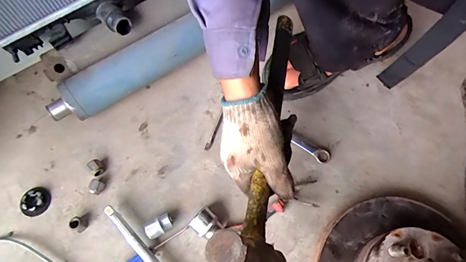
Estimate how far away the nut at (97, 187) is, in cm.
52.7
